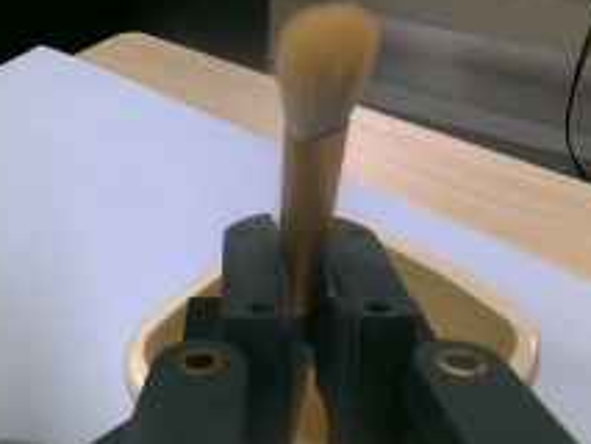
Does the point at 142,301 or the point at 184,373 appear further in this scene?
the point at 142,301

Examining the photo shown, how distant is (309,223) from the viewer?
89 mm

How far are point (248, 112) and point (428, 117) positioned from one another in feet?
3.964

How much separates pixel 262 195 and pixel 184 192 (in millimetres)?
50

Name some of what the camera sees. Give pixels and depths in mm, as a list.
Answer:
- makeup brush (314,131): 82 mm
- cup (484,314): 159 mm

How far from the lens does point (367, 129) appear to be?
18.04 inches

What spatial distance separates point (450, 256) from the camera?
12.72 inches

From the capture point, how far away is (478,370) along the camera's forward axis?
0.070m

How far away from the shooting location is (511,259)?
32.0cm

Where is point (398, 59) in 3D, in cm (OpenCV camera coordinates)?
(28.4, -45.7, 173.4)

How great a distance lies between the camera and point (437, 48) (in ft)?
5.346

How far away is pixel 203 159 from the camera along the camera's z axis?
0.403m

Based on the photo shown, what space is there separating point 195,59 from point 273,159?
0.723ft

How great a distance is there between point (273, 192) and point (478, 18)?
1.213 m

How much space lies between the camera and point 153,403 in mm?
61

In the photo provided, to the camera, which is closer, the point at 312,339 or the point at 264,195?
the point at 312,339

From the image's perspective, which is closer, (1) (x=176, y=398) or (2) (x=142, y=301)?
(1) (x=176, y=398)

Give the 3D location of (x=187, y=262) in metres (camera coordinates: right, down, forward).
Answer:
(-0.060, 0.022, 0.330)
